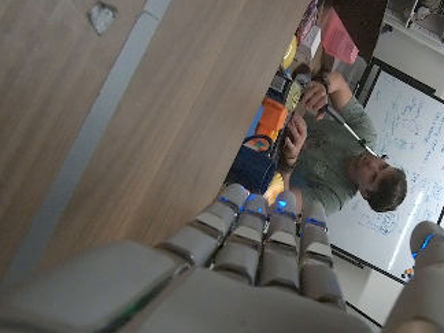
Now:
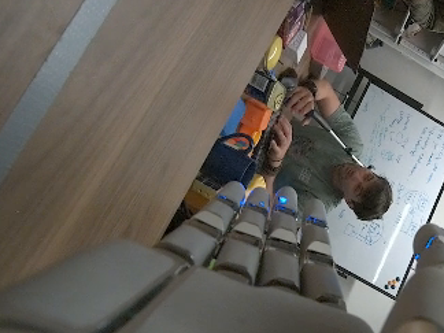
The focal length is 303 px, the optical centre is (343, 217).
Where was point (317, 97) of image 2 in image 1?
[329, 91]
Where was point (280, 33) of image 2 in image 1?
[296, 33]
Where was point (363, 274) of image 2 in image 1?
[379, 264]
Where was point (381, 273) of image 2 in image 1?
[397, 262]
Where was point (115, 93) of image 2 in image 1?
[155, 116]
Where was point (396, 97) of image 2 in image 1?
[408, 84]
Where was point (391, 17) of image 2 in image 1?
[400, 0]
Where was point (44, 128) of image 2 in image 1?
[97, 157]
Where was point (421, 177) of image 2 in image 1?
[435, 164]
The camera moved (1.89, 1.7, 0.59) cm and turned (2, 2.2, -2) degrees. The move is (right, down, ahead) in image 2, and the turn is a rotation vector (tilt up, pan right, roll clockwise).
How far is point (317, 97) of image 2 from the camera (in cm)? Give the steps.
Match in image 1: (329, 91)
Lens distortion: small, but non-square pixels can throw off triangulation
Estimated depth ~ 123.4 cm
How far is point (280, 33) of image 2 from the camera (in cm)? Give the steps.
Match in image 1: (296, 33)
Lens distortion: small, but non-square pixels can throw off triangulation
Estimated depth ~ 68.0 cm
